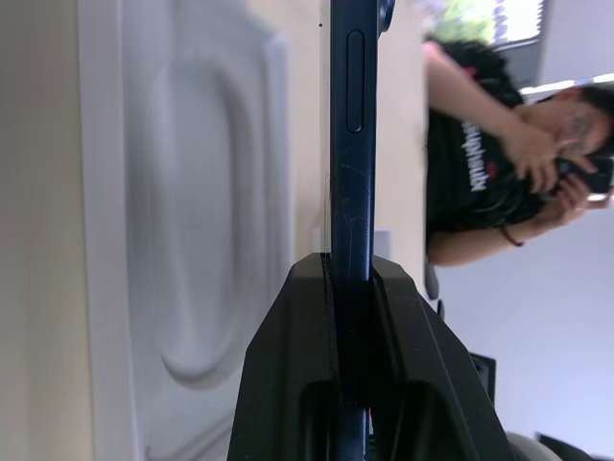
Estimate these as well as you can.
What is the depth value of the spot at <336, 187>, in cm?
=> about 7.6 centimeters
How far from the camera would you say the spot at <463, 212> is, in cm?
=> about 92.5 centimeters
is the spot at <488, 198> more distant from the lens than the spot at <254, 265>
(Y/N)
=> Y
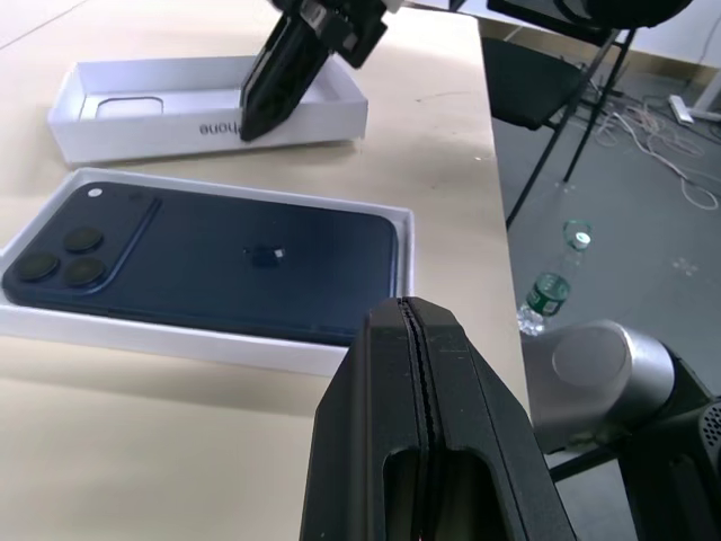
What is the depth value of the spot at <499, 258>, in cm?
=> about 23.9 centimeters
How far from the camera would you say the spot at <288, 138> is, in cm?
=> about 27.5 centimeters
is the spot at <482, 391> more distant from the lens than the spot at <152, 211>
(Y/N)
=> N
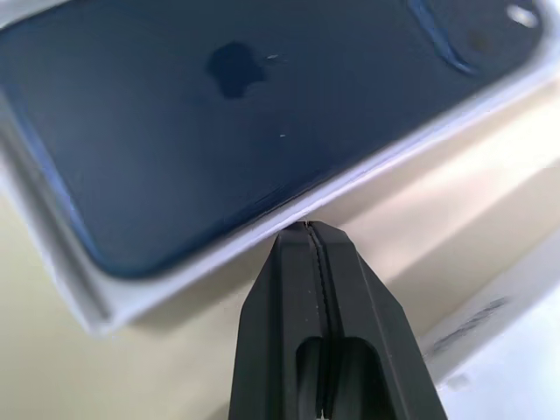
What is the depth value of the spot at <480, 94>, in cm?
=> about 10.8 centimeters
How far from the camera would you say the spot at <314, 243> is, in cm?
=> about 7.9 centimeters
